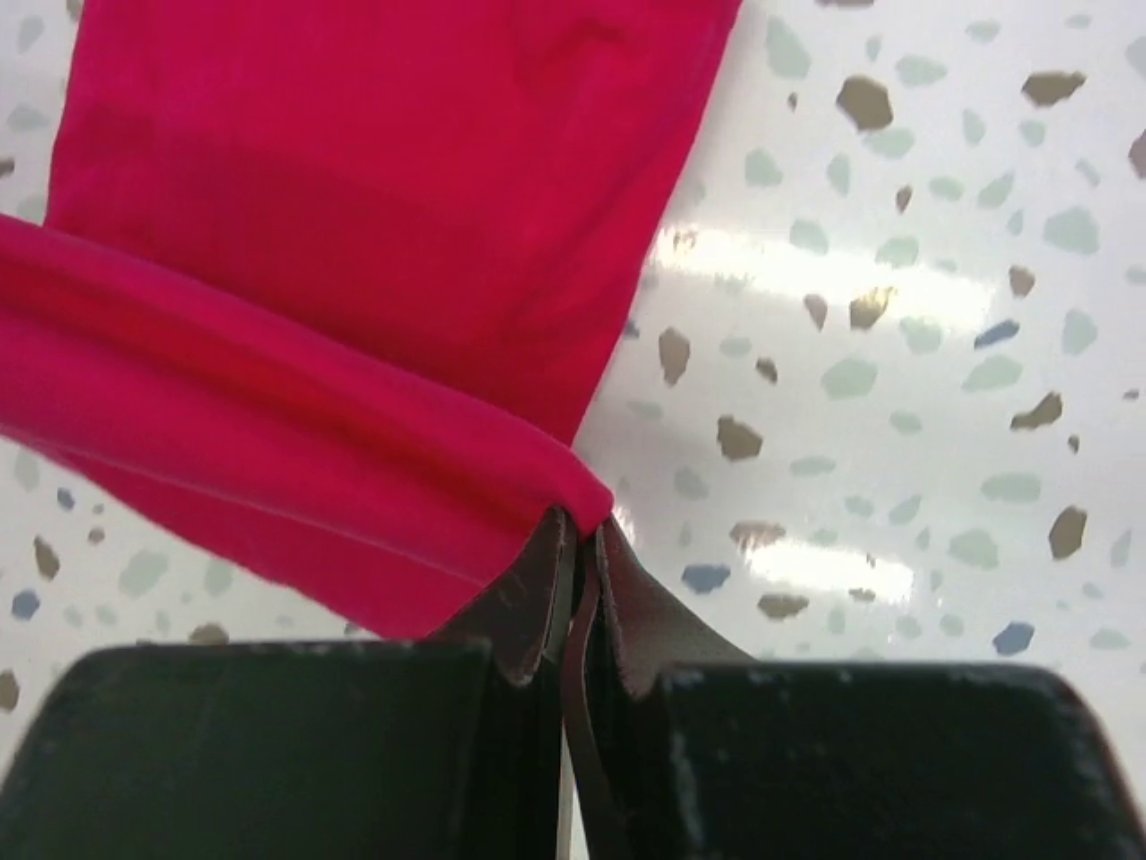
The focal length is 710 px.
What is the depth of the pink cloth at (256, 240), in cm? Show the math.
True span ~ 23.2 cm
Edges: (50, 188), (618, 332)
Span in pixels = sqrt((618 - 50)**2 + (332 - 188)**2) = 586 px
Distance from the camera = focal length * true span / span in pixels = 710 * 23.2 / 586 = 28.1 cm
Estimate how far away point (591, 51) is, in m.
0.238
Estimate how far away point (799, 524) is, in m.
0.273
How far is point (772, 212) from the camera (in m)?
0.256
